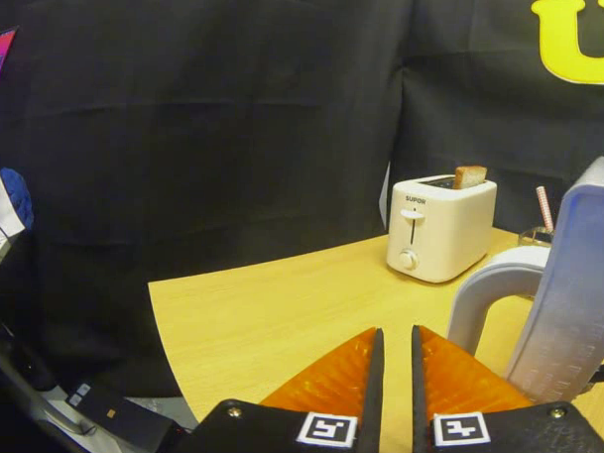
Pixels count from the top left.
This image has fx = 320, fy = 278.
<question>When you look at this photo, can you tell me which of the two, pixel (346, 76) or pixel (583, 1), is positioned farther away from the camera that took it?</question>
<answer>Pixel (346, 76).</answer>
<question>Compare the depth of pixel (382, 104) and pixel (550, 405); which is closer to the camera?</question>
<answer>Pixel (550, 405).</answer>
<question>What's farther from the viewpoint: pixel (511, 174) or pixel (357, 17)?</question>
<answer>Pixel (357, 17).</answer>
<question>Tell me the distance from the viewpoint to pixel (295, 117). [millimetres]</question>
<answer>811 millimetres.</answer>
<question>Work out how far pixel (382, 104) is from pixel (346, 76). [millimetres]</question>
<answer>152 millimetres.</answer>
